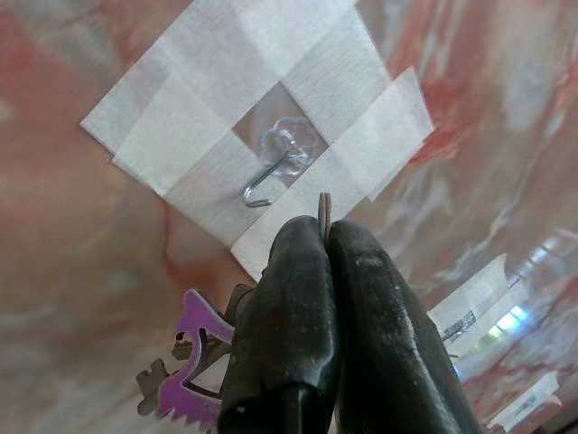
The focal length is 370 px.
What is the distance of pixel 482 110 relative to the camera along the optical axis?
0.515ft

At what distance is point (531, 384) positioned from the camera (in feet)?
1.232

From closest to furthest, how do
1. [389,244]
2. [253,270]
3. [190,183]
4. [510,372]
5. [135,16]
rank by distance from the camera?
[135,16] → [190,183] → [253,270] → [389,244] → [510,372]

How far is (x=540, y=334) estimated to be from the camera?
1.030 feet

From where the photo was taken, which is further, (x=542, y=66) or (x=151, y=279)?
(x=542, y=66)

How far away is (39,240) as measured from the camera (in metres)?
0.115

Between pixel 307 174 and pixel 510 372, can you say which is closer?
pixel 307 174

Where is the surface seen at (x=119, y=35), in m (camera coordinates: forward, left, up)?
(0.099, 0.046, 0.049)

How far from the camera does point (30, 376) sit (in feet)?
0.447

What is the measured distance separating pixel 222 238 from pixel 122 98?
0.196 ft

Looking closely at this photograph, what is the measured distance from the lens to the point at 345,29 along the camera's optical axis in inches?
4.75

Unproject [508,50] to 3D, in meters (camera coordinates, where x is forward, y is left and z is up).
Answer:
(0.147, -0.091, 0.067)

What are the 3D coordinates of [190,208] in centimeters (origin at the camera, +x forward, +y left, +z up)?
(12.9, 3.5, 0.2)

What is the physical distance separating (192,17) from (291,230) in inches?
2.68

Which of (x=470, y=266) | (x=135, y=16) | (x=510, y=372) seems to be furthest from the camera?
(x=510, y=372)

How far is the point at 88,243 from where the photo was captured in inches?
4.77

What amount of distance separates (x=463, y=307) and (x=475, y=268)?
3.4 centimetres

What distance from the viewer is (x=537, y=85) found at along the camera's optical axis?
6.34 inches

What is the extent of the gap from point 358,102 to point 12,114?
0.109 meters

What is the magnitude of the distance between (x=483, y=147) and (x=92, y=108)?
0.162 meters

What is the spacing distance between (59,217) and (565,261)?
313mm

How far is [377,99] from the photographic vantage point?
0.137m

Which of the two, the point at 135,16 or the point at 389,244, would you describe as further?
the point at 389,244
